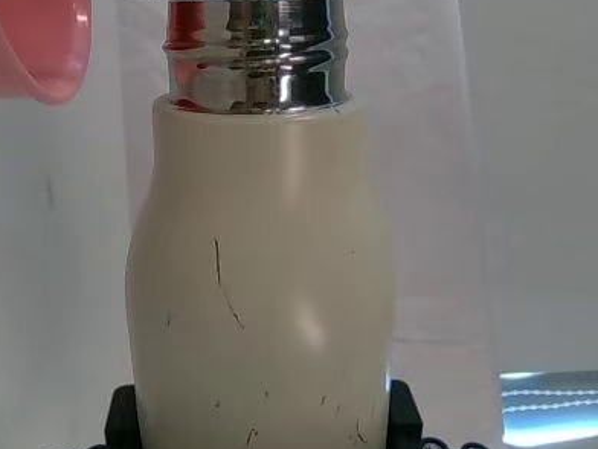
Q1. Determine the distance from the cup lid at pixel <257, 55> to the thermos at pixel <261, 307>. Roughly is fine.
A1. 54 mm.

Q2. What is the depth value of the thermos at pixel <261, 307>? Roughly is fine.
A2. 133 mm.

Q3. How far back from the cup lid at pixel <257, 55> is the spot at <32, 352> along the optical axis? Roughly is fine.
A3. 168 mm.

Q4. Estimate the real-world distance between the spot at <12, 22> and the spot at <70, 106>. Roughly is fine.
A4. 237 mm.

Q5. farther from camera: the spot at <12, 22> or the spot at <501, 206>?
A5. The spot at <501, 206>.

Q6. Checking: how far is the spot at <501, 206> from the spot at <372, 390>? Roughly is fine.
A6. 701 mm.

Q7. distance from the spot at <19, 319> to the spot at <273, 25>? Roughly is fine.
A7. 220 mm.

